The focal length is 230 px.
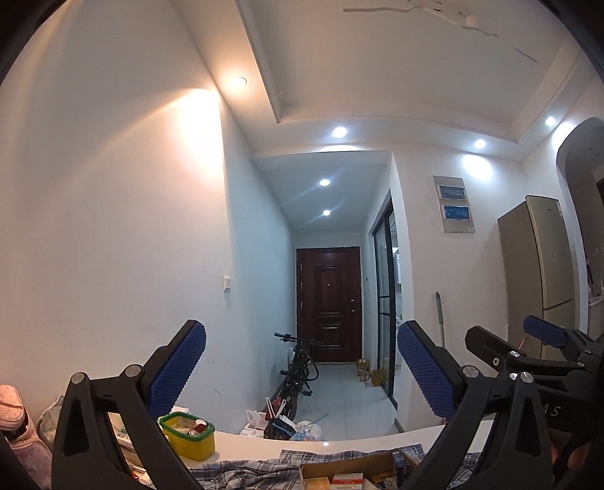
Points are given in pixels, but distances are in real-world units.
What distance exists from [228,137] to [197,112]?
0.45 metres

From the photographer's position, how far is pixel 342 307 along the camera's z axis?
4.23 m

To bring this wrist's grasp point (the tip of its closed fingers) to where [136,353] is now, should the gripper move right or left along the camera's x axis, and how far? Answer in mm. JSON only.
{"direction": "left", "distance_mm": 588}

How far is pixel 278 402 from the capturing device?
1.56 meters

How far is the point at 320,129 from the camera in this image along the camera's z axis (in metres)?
1.69

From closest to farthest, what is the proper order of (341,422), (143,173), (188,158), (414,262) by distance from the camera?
(143,173) < (188,158) < (414,262) < (341,422)

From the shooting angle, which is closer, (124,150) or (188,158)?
(124,150)

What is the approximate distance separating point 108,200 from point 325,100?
1.66 meters

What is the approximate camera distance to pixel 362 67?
1188 mm

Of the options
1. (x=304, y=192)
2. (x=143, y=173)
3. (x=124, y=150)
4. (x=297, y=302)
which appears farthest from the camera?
(x=297, y=302)

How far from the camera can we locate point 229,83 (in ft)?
3.80

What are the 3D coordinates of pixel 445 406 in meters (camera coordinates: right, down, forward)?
(0.057, 0.060, 0.064)

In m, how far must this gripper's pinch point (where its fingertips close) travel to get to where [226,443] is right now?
0.65

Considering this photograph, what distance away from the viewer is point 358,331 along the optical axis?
408.9 centimetres

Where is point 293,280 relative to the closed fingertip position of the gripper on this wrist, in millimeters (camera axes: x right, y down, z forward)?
(-157, 434, 3891)

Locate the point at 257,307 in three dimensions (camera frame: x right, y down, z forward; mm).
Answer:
(-409, 487, 2069)

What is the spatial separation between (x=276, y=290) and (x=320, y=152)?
5.667 feet

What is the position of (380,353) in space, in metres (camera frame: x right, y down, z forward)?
(1.097, 1.402, 2.920)

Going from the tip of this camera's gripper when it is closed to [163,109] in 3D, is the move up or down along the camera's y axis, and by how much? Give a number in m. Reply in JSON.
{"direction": "up", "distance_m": 0.664}

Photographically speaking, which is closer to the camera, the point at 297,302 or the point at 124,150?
the point at 124,150

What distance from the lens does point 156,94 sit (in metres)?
0.65

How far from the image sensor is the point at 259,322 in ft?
6.82

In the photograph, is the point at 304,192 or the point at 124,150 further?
the point at 304,192

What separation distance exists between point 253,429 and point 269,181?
2439mm

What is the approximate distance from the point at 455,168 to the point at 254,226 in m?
1.95

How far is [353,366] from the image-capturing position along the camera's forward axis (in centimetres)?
370.0

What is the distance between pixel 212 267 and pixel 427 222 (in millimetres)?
1579
